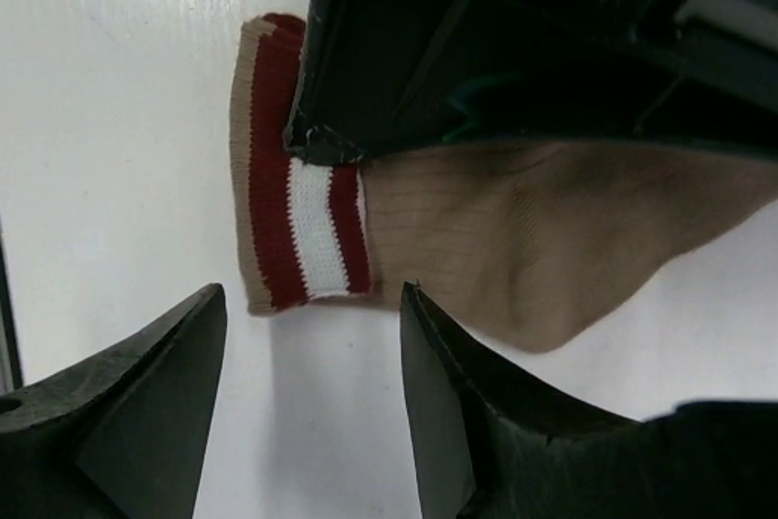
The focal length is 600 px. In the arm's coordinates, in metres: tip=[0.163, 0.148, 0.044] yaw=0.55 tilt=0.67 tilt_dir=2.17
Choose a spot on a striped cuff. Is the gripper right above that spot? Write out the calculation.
Striped cuff: pixel (300, 211)
Where the gripper would land: (315, 279)
Offset right in the picture ≈ -0.005 m
Offset up in the picture ≈ 0.019 m
Picture right, in the arm's axes = (cos(yaw), sin(yaw)) = (cos(0.55), sin(0.55)) = (0.853, 0.523)
Picture up, in the arm's axes = (-sin(yaw), cos(yaw)) = (-0.523, 0.853)
Move = offset right * picture right + offset up * picture up = -0.005 * (0.853, 0.523) + 0.019 * (-0.523, 0.853) = (-0.014, 0.014) m
Goal = tip + move = (0.163, 0.148) + (-0.014, 0.014) = (0.149, 0.162) m
Distance to move = sqrt((-0.014)^2 + 0.014^2) = 0.01980 m
Lined up (within 0.02 m)? 0.01980 < 0.02, so yes
